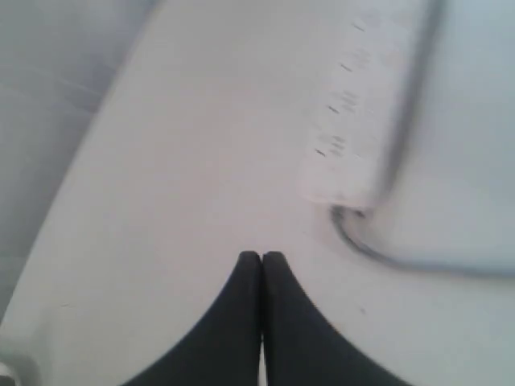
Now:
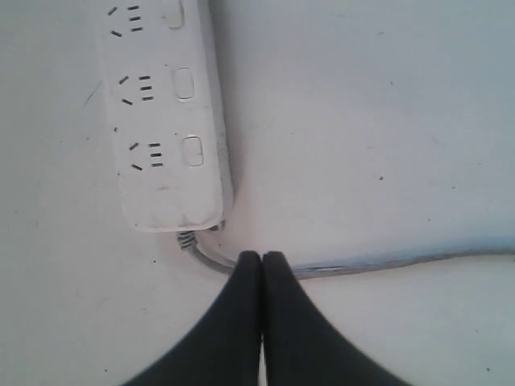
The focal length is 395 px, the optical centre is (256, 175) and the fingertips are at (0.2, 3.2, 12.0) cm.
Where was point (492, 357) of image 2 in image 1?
out of view
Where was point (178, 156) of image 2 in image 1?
[351, 148]
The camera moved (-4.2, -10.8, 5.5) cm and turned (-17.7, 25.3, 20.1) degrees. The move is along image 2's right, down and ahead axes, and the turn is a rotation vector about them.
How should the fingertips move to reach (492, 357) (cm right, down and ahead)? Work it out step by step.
Match in image 1: out of view, so can't triangulate
Estimated depth ≈ 23.0 cm
Right of the camera ≈ 13.6 cm
Down from the camera ≈ 10.5 cm
Offset = (right, down, depth) - fingertips = (13.6, 10.5, 23.0) - (0.2, 3.2, 12.0) = (13.4, 7.3, 11.0) cm
Is that point where the fingertips would close? no
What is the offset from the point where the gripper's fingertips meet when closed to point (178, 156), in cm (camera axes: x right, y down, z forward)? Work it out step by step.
Match in image 1: (351, 148)
Lens distortion: small
Without the rotation = (351, 148) rotated by (17.7, -25.3, -20.1) degrees = (137, 17)
Parallax in y = 17 - 156 = -139 px
Pixels from centre = 17 - 175 = -158 px
Depth = (focal length * move down - pixels from centre * move ahead) / parallax = (395 * (-10.8) - (-158) * 5.5) / (-139) = (-4266 - (-869)) / (-139) = -3397 / (-139) = 24.4 cm
Right of the camera = (x - centre x) * depth / focal length = (178 - 256) * 24.4 / 395 = -4.8 cm
Down from the camera = (y - centre y) * depth / focal length = (156 - 175) * 24.4 / 395 = -1.2 cm
Offset = (right, down, depth) - fingertips = (-4.8, -1.2, 24.4) - (0.2, 3.2, 12.0) = (-5.0, -4.4, 12.4) cm
Is that point where the fingertips would close? no
